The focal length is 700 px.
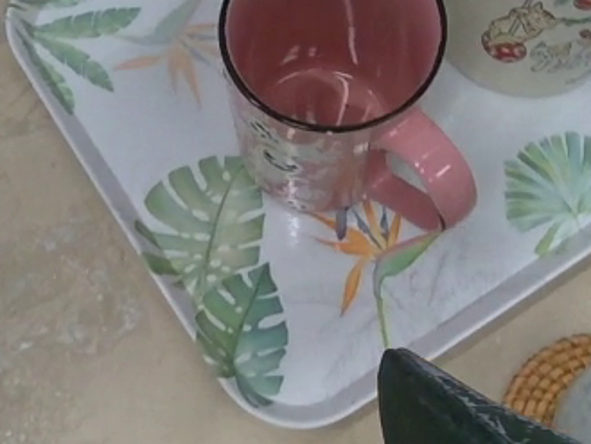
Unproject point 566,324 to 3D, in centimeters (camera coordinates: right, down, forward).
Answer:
(13.8, 5.3, 37.3)

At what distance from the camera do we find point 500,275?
0.373 m

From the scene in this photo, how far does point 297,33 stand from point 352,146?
75mm

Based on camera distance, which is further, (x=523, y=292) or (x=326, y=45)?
(x=523, y=292)

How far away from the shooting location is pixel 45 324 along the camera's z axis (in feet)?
1.185

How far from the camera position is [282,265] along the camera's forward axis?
14.58 inches

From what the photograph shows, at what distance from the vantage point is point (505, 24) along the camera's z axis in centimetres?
34.1

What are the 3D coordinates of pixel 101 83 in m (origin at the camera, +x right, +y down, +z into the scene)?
(-0.112, -0.080, 0.396)

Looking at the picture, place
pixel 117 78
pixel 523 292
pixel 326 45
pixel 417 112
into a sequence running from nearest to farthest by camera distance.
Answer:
pixel 417 112 → pixel 326 45 → pixel 523 292 → pixel 117 78

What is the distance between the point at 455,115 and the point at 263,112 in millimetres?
162

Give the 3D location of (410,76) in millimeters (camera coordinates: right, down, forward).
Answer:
(46, -59, 295)

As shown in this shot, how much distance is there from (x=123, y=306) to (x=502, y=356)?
0.198m

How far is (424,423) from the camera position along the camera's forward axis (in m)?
0.118

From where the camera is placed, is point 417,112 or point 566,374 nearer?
point 417,112

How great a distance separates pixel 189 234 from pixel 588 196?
0.211 m

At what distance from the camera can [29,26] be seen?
0.402 metres

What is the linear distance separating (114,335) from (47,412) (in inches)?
2.07

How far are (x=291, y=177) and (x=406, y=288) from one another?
0.305 ft

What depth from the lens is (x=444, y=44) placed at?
0.272 metres

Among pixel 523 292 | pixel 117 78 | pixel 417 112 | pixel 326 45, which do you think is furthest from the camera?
pixel 117 78

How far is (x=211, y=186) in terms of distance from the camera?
38.1 cm

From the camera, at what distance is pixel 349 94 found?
0.352 meters
